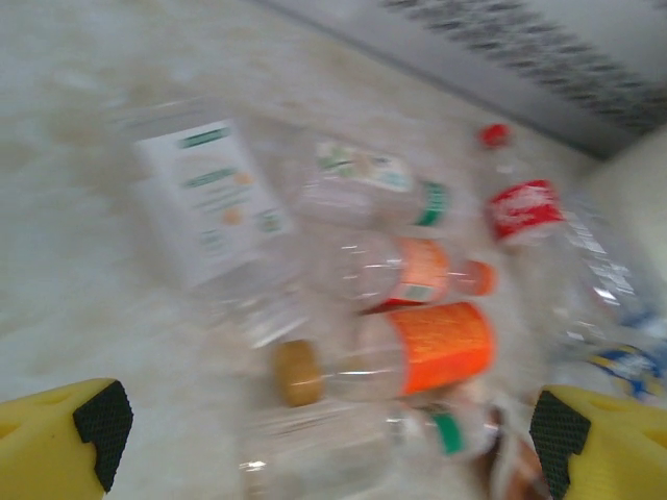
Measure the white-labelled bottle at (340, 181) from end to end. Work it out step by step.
Real span ≈ 14.5 cm
Edge pixels: (281, 166), (447, 210)
Apparent span = √((447 − 281)² + (210 − 166)²) = 172 px
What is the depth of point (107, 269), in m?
0.25
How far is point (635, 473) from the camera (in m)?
0.07
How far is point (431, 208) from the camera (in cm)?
34.2
